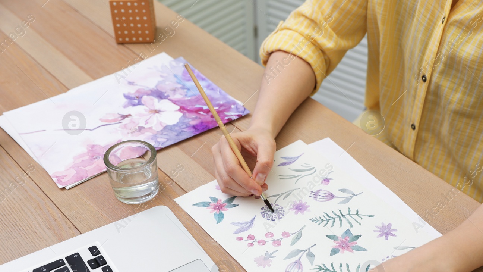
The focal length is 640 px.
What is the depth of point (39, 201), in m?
0.81
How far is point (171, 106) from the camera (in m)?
0.97
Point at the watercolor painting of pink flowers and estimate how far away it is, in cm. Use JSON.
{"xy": [119, 116], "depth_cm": 94.3}
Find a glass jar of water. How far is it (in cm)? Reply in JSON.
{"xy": [132, 171], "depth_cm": 79.7}
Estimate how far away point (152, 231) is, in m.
0.79
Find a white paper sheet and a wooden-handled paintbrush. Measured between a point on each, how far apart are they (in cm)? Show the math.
White paper sheet: at (309, 228), depth ≈ 80.0 cm
Wooden-handled paintbrush: at (225, 132), depth ≈ 82.9 cm
Difference across the image ≈ 16.4 cm
Depth difference = 82.9 − 80.0 = 2.9 cm
Straight-line distance = √(difference across the image² + depth difference²) = √(16.4² + 2.9²) = 16.7 cm
